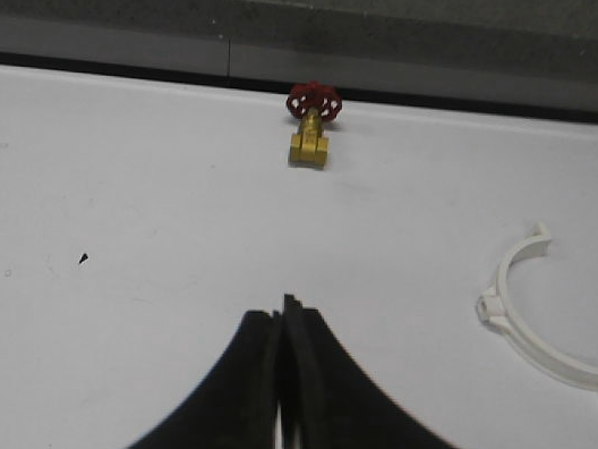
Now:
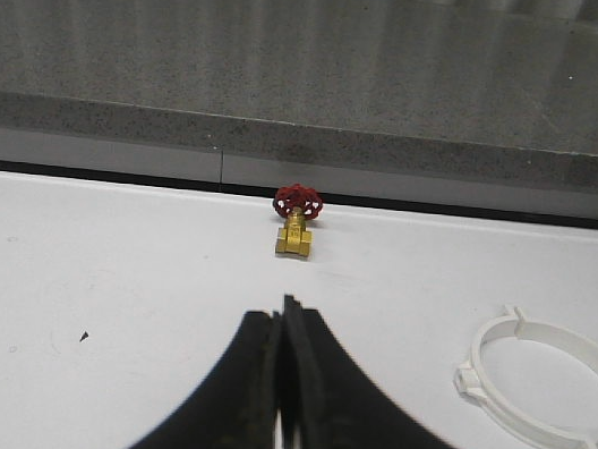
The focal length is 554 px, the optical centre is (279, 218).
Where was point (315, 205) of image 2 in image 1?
[333, 105]
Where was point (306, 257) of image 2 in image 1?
[322, 167]
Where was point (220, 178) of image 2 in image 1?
[227, 71]
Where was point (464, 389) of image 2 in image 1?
[487, 317]
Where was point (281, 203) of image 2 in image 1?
[295, 103]
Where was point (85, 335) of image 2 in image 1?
[84, 256]
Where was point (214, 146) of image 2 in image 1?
[220, 34]
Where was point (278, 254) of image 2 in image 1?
[291, 163]
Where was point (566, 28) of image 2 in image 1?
out of view
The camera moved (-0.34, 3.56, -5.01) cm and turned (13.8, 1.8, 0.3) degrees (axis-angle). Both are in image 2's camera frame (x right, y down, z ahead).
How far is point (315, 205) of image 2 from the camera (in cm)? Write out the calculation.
Same point in image 1: (333, 105)
Lens distortion: small
Corrected for the turn = (333, 105) rotated by (-13.8, -1.8, -0.3) degrees = (314, 240)
Disparity in y = 240 - 205 = 35 px
Pixels from centre = 240 - 218 = 22 px
Depth = (focal length · move down - pixels from centre · move ahead) / disparity = (554 · 3.56 - 22 · (-5.01)) / 35 = (1972.24 - (-110.22)) / 35 = 2082.46 / 35 = 59.5 cm
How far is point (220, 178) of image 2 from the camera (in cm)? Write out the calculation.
Same point in image 1: (227, 71)
Lens distortion: small
Corrected for the turn = (227, 71) rotated by (-13.8, -1.8, -0.3) degrees = (211, 208)
Disparity in y = 208 - 178 = 30 px
Pixels from centre = 208 - 218 = -10 px
Depth = (focal length · move down - pixels from centre · move ahead) / disparity = (554 · 3.56 - (-10) · (-5.01)) / 30 = (1972.24 - 50.1) / 30 = 1922.14 / 30 = 64.1 cm
